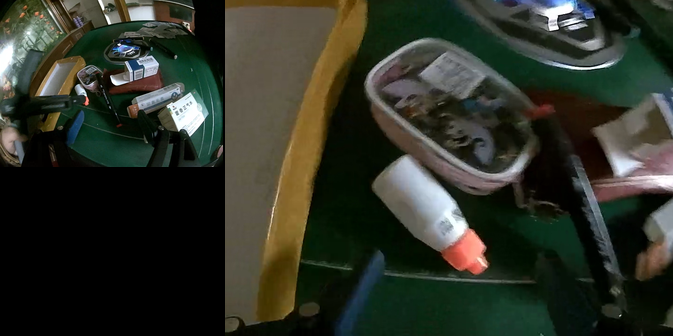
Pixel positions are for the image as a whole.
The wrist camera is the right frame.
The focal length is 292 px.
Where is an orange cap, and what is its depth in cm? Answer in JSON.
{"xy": [466, 250], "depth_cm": 14.2}
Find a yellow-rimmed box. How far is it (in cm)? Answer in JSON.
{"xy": [311, 121], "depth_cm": 13.6}
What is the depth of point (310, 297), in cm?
14.2
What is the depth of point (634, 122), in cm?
16.3
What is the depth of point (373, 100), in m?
0.14
